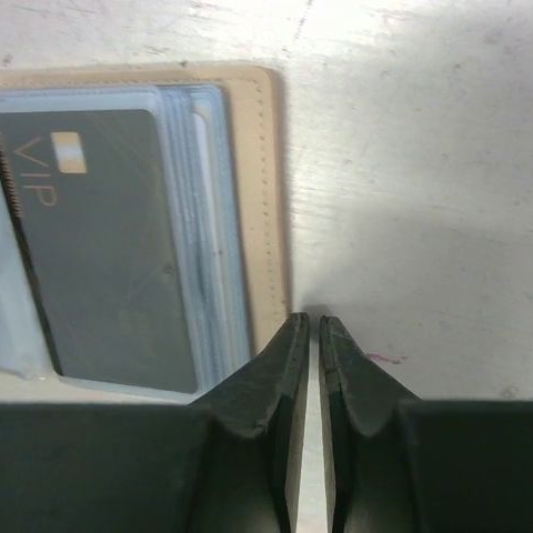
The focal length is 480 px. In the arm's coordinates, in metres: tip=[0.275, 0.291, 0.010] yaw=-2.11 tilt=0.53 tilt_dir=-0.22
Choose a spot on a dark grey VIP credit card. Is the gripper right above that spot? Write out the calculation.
Dark grey VIP credit card: pixel (78, 158)
Where the gripper would land: (311, 324)
Offset right in the picture ≈ -0.066 m
Offset up in the picture ≈ 0.050 m
Picture right, in the arm's axes = (cos(yaw), sin(yaw)) = (cos(-2.11), sin(-2.11)) = (-0.513, -0.858)
Picture up, in the arm's axes = (-sin(yaw), cos(yaw)) = (0.858, -0.513)
Move = offset right × picture right + offset up × picture up = -0.066 × (-0.513, -0.858) + 0.050 × (0.858, -0.513) = (0.077, 0.031) m
Target = tip + move = (0.275, 0.291) + (0.077, 0.031) = (0.352, 0.322) m
Length of the move = √(0.077² + 0.031²) = 0.083 m
Lined up (within 0.02 m)? 0.083 ≥ 0.02, so no
